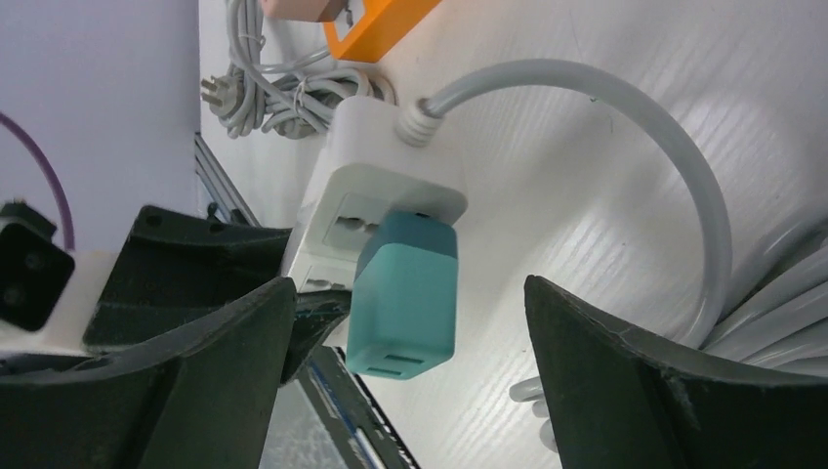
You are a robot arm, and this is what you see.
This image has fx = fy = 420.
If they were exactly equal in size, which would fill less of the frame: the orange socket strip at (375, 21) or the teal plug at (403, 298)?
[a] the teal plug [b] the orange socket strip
[b]
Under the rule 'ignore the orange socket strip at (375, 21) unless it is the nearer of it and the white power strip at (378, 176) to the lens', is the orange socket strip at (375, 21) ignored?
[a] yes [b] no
[a]
